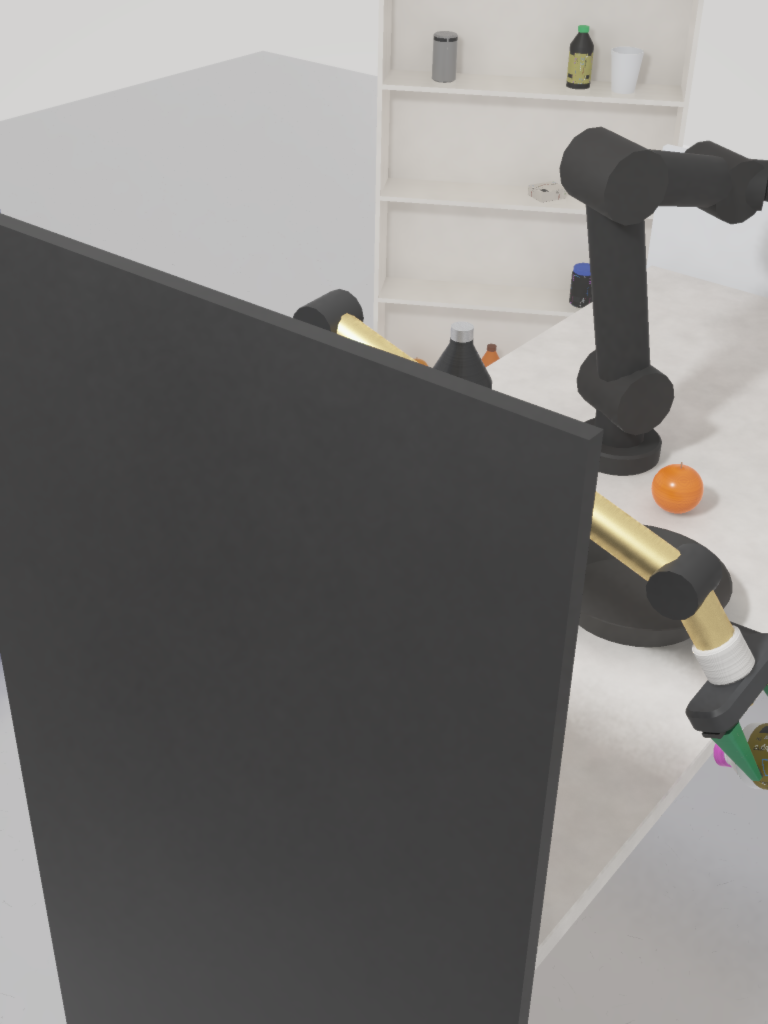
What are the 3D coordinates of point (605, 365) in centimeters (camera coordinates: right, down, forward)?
(32.7, -21.6, 191.8)

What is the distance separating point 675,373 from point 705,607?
3.540 ft

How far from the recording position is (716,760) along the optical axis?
139.6 centimetres

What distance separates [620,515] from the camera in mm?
1299

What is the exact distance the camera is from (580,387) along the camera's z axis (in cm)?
199.4

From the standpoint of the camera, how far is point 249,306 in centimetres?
106.9

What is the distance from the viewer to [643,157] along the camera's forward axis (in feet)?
5.587

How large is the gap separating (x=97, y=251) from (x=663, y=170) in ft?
2.863

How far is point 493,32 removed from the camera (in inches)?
139.38

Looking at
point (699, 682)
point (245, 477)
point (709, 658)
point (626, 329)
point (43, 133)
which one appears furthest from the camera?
point (43, 133)

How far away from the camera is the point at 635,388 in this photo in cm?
190.6

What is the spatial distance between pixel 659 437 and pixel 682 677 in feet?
1.764

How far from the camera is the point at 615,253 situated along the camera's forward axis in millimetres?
1794

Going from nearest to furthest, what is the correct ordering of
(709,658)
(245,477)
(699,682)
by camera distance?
(245,477)
(709,658)
(699,682)

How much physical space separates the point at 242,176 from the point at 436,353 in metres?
2.047

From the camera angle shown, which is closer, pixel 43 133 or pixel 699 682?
pixel 699 682

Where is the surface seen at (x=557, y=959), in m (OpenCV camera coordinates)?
(0.301, 0.777, 2.258)

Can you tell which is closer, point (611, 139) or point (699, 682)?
point (699, 682)

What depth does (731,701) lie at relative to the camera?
1275 millimetres

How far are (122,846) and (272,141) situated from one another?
5.020m

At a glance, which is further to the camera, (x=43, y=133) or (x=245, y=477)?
(x=43, y=133)

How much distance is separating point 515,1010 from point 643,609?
614 millimetres

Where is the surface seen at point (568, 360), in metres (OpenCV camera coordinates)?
(0.328, -0.269, 2.314)
